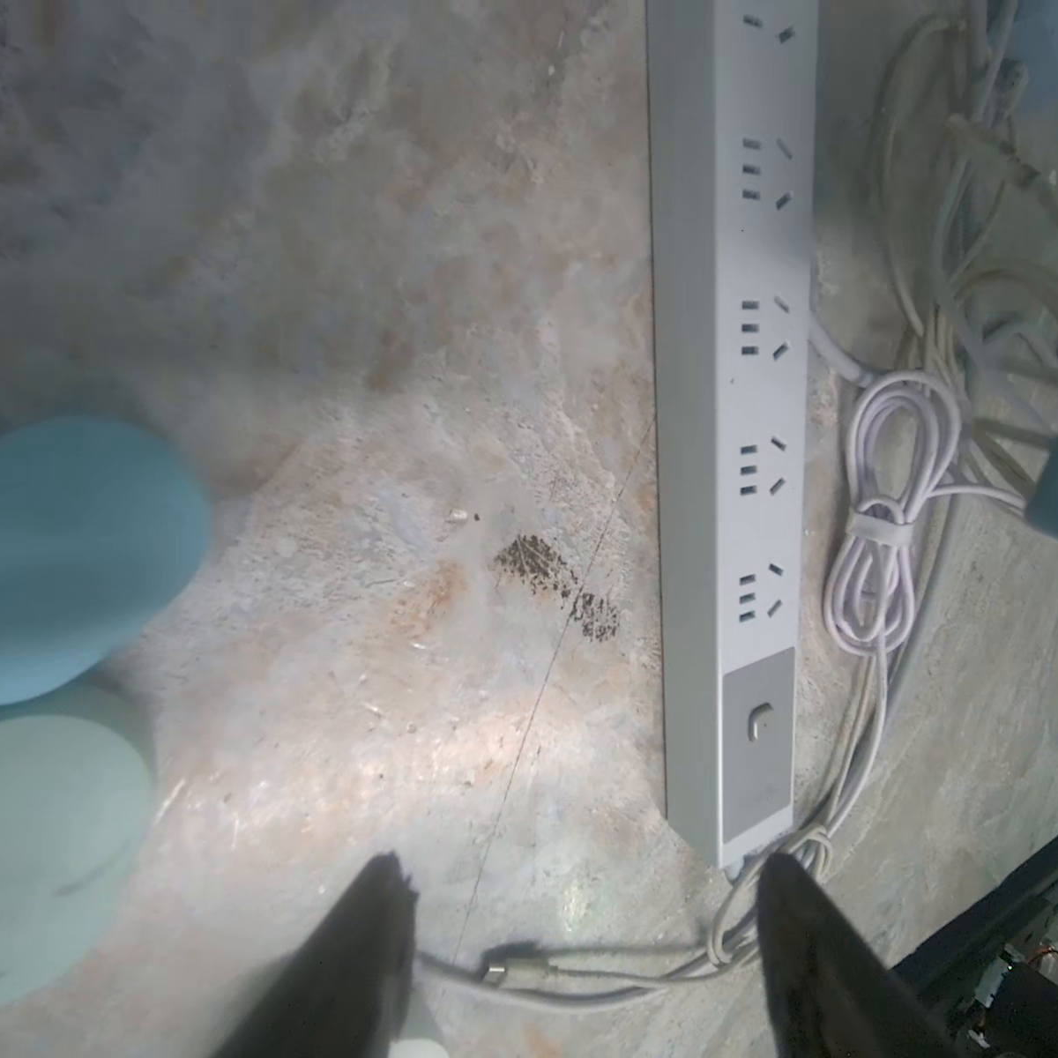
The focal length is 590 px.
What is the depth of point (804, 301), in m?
0.20
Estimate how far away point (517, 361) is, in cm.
18.2
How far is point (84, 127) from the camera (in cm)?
12.7
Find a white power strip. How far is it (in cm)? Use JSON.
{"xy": [728, 53], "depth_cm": 16.7}
